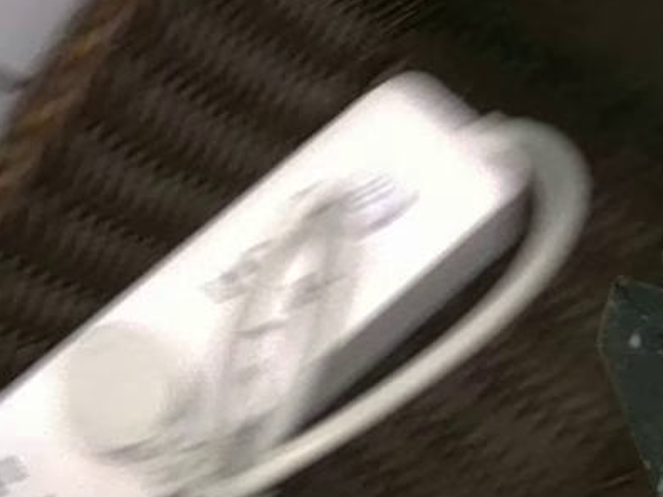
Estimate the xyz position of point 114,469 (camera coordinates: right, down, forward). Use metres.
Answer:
(-0.052, 0.053, 0.254)

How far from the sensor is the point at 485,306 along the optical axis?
0.986 ft

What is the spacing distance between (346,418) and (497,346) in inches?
2.72

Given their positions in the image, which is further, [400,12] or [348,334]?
[400,12]

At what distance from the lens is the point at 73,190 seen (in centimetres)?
28.2

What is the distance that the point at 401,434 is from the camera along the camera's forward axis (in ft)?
1.046

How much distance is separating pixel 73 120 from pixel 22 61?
0.79 inches

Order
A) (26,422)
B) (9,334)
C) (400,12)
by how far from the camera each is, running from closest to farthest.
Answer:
(26,422) < (9,334) < (400,12)

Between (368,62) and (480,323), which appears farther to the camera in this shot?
(368,62)

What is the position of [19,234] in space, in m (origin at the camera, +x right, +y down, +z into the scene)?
(-0.082, -0.004, 0.275)

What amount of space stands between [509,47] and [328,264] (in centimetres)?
9.6

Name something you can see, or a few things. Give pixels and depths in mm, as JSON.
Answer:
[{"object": "white power strip", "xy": [146, 392], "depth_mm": 254}]

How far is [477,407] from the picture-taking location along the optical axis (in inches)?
12.29

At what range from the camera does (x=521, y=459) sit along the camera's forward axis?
0.997ft

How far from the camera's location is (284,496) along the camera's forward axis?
1.077ft

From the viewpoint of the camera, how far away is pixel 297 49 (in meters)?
0.319

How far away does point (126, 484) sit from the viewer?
0.829 ft

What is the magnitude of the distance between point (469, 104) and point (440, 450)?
3.99 inches
